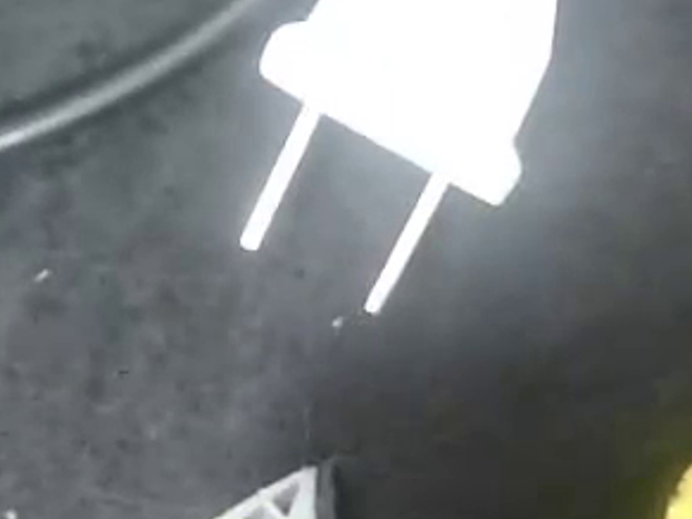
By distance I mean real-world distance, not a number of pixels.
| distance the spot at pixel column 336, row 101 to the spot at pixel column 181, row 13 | 2 centimetres. |
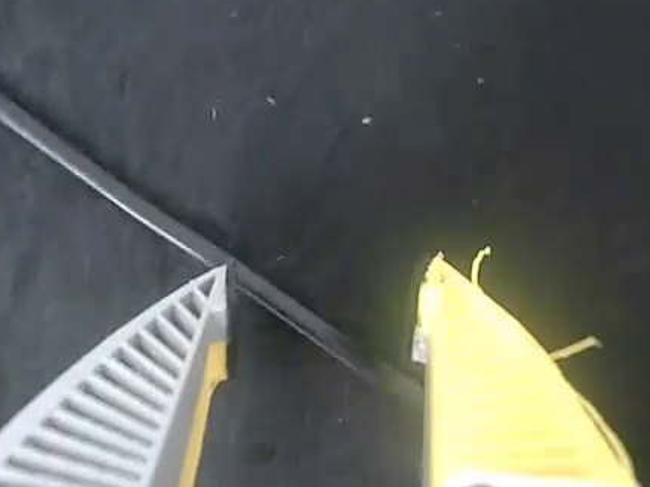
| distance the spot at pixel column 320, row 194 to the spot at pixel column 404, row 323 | 3 centimetres. |
